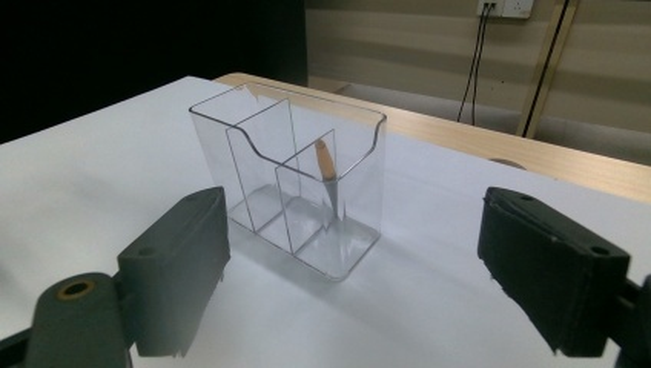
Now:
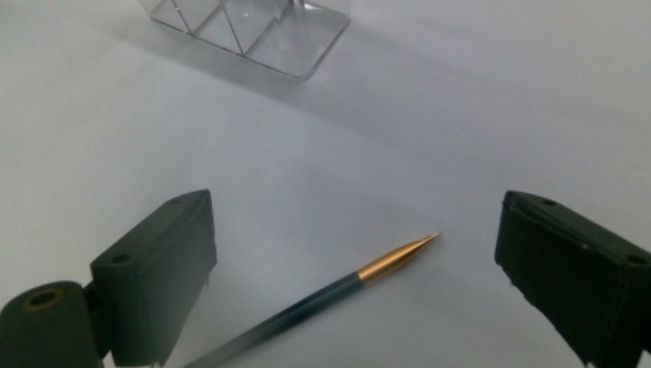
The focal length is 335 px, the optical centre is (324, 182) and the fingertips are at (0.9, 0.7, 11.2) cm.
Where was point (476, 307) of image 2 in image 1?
out of view
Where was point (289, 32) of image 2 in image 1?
[332, 239]
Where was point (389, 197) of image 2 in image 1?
out of view
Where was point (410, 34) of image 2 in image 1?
[429, 251]
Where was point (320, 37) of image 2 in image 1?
[356, 246]
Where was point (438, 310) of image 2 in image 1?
out of view
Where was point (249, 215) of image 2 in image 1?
out of view
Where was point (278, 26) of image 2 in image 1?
[324, 233]
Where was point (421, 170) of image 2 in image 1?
out of view
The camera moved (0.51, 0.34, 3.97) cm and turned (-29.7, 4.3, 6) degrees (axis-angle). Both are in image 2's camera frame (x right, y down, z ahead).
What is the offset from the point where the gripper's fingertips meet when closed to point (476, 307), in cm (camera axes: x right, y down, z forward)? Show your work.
In image 1: out of view, so can't triangulate
Depth ≈ 13.5 cm
Right of the camera = (x − centre x) × depth / focal length = (476 − 324) × 13.5 / 335 = 6.1 cm
Down from the camera = (y − centre y) × depth / focal length = (307 − 182) × 13.5 / 335 = 5.0 cm
From the fingertips = (right, down, depth) − fingertips = (6.1, 5.0, 13.5) − (0.9, 0.7, 11.2) = (5.2, 4.3, 2.3) cm
Between the fingers? no
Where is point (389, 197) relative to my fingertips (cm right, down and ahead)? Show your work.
In image 1: out of view, so can't triangulate
Depth ≈ 15.8 cm
Right of the camera = (x − centre x) × depth / focal length = (389 − 324) × 15.8 / 335 = 3.1 cm
Down from the camera = (y − centre y) × depth / focal length = (197 − 182) × 15.8 / 335 = 0.7 cm
From the fingertips = (right, down, depth) − fingertips = (3.1, 0.7, 15.8) − (0.9, 0.7, 11.2) = (2.2, 0.0, 4.6) cm
Between the fingers? no
